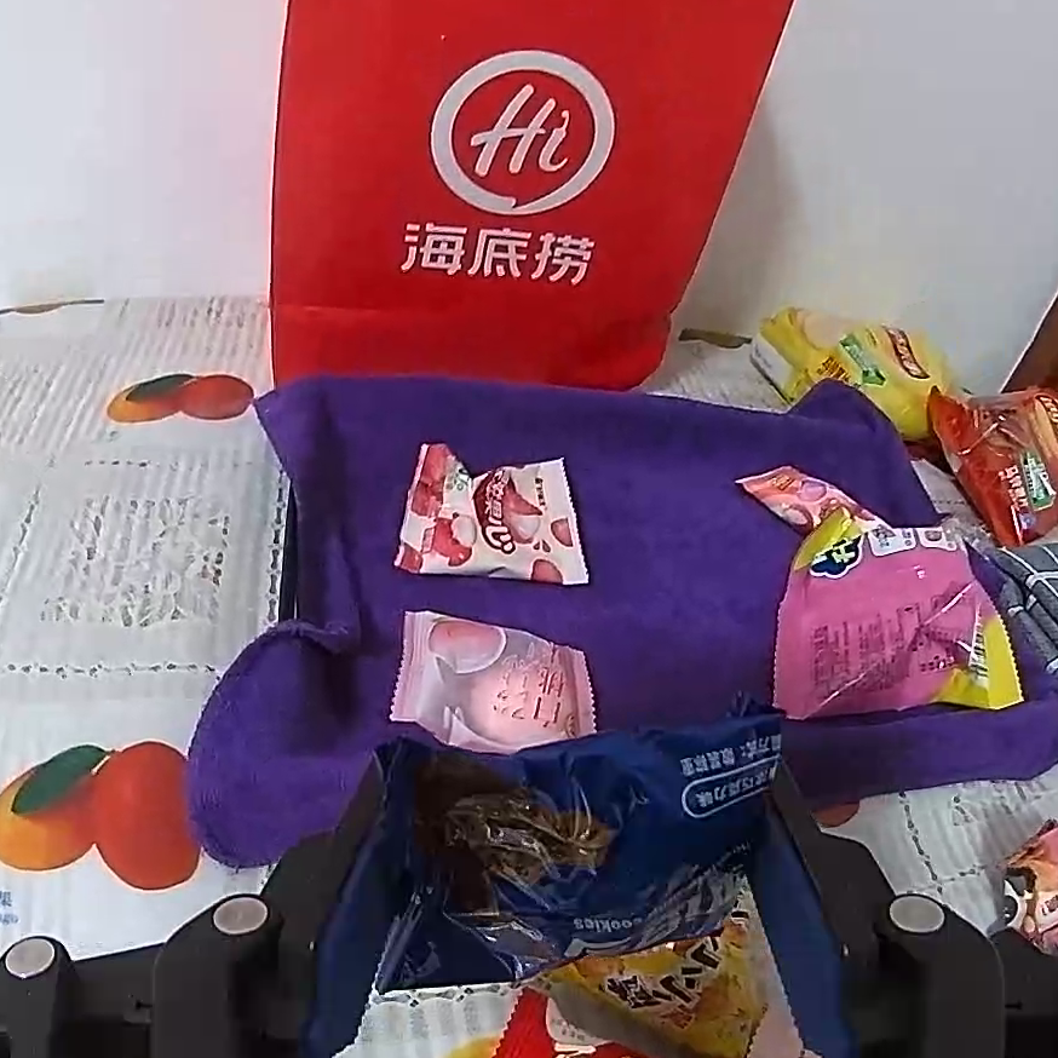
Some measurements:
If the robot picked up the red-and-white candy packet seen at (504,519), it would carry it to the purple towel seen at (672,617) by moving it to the right in the frame.
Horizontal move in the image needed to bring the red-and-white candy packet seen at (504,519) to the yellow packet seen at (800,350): right.
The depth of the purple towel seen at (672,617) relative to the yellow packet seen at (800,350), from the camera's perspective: closer.
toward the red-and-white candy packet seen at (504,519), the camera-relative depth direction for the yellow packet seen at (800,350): closer
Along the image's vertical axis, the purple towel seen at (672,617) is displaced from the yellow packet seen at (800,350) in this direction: down.
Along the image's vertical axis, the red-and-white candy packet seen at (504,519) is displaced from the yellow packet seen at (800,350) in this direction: down.
